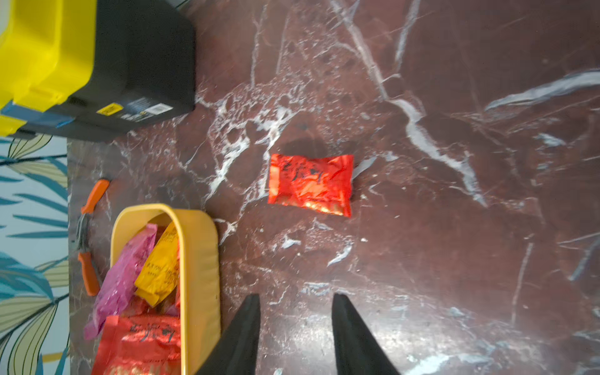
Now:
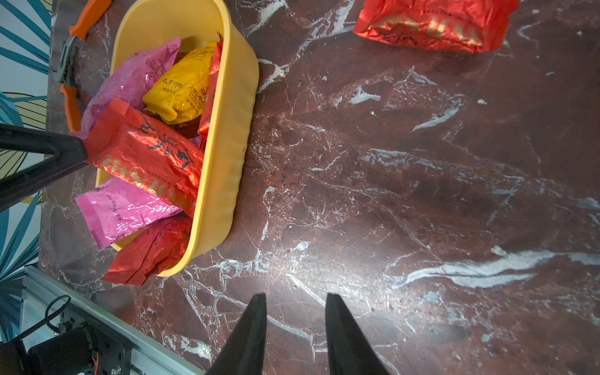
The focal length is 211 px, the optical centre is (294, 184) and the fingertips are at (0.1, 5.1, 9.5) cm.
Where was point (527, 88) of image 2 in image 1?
[388, 228]
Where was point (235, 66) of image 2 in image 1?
[192, 246]
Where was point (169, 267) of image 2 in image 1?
out of view
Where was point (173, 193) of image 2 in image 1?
[168, 366]
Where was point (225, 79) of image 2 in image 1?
[186, 263]
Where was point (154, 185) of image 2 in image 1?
[151, 370]
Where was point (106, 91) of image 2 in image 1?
[107, 290]
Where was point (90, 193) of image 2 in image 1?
out of view
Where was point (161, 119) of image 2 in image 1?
[147, 305]
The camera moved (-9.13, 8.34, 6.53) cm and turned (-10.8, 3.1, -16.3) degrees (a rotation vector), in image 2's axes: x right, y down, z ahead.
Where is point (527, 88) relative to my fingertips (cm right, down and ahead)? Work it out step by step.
Match in image 1: (388, 228)
Lens distortion: small
With the camera's turn undone = (388, 228) rotated by (10.8, -3.1, 16.3) degrees = (362, 209)
Shift in x = 362 - 527 = -165 px
Pixels from centre = 362 - 294 = 68 px
Depth = (focal length × move right - pixels from centre × move ahead) / shift = (211 × (-9.13) - 68 × 6.53) / (-165) = (-1926.43 - 444.04) / (-165) = -2370.47 / (-165) = 14.4 cm
Right of the camera ≈ 16.0 cm
Down from the camera ≈ -6.1 cm
From the fingertips = (right, down, depth) - fingertips = (16.0, -6.1, 14.4) - (0.1, 5.1, 9.5) = (15.9, -11.2, 4.9) cm
Would closing now pinch that exact spot? no
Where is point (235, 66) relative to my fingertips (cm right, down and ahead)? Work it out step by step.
Match in image 1: (192, 246)
Lens distortion: small, but non-square pixels can throw off triangulation
Depth ≈ 17.9 cm
Right of the camera ≈ -5.0 cm
Down from the camera ≈ -9.4 cm
From the fingertips = (right, down, depth) - fingertips = (-5.0, -9.4, 17.9) - (0.1, 5.1, 9.5) = (-5.1, -14.5, 8.4) cm
Would closing now pinch that exact spot? no
